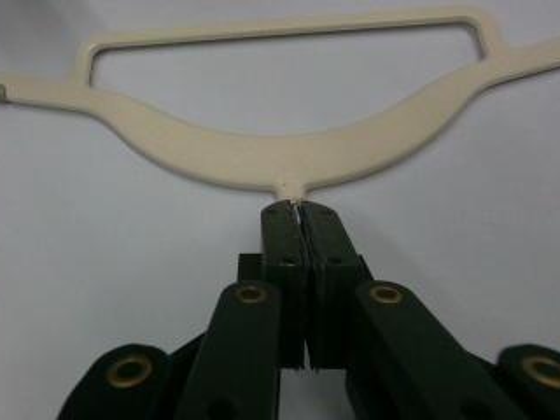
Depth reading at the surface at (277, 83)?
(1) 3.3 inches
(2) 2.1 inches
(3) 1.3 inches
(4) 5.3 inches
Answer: 4
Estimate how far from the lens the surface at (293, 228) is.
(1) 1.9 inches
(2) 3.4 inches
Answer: 2
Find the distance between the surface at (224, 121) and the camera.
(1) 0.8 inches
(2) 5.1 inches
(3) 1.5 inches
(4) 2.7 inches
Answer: 2
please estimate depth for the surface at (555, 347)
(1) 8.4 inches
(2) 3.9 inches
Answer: 2
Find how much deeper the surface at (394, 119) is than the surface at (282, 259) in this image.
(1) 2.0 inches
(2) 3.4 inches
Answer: 1
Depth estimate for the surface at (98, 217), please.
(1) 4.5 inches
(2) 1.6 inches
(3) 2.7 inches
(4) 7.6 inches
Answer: 1
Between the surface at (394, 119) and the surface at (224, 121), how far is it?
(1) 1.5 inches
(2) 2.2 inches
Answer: 2
